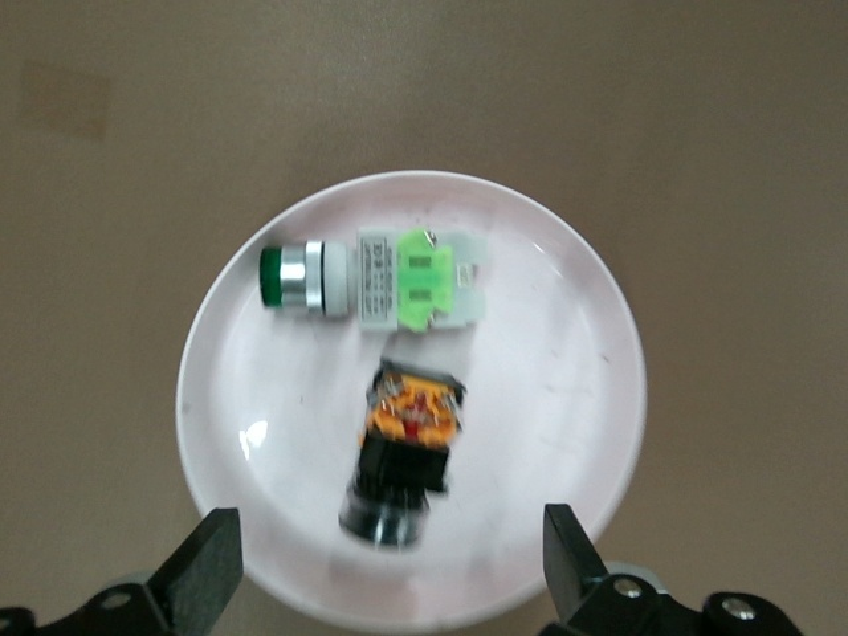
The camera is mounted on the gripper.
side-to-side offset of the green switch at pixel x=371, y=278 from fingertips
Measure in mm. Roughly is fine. Measured left/right from the fingertips, the green switch at pixel x=371, y=278 sits 10 mm left.
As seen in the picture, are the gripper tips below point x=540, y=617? No.
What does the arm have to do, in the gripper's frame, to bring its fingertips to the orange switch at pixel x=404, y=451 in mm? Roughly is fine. The hand-frame displacement from the fingertips to the orange switch at pixel x=404, y=451 is 2 mm right, 12 mm up and 29 mm forward.
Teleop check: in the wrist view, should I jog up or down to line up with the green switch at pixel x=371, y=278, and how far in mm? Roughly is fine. According to the wrist camera, the green switch at pixel x=371, y=278 sits relative to the claw's center line at 76 mm up.
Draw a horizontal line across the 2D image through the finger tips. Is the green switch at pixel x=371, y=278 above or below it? In the 2D image, the green switch at pixel x=371, y=278 is above the finger tips.
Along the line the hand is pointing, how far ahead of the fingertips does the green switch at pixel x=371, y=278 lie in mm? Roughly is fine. The approach-axis offset between the TCP and the green switch at pixel x=371, y=278 is 27 mm.
